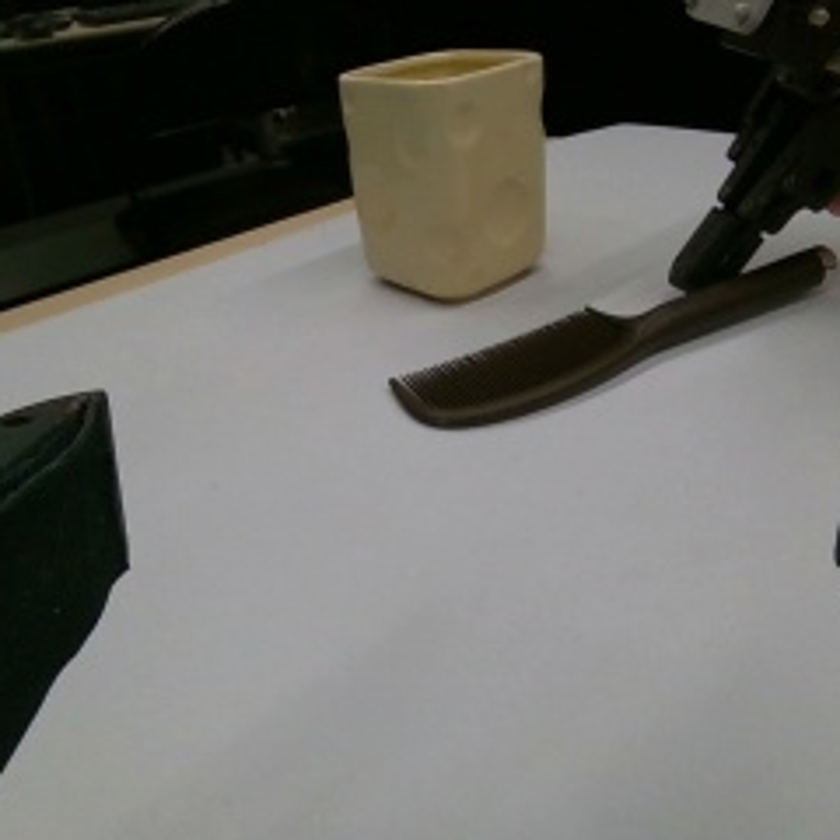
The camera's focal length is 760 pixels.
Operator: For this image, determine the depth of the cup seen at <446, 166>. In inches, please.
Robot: That's 14.1 inches.
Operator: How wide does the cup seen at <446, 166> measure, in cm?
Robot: Roughly 9.9 centimeters.
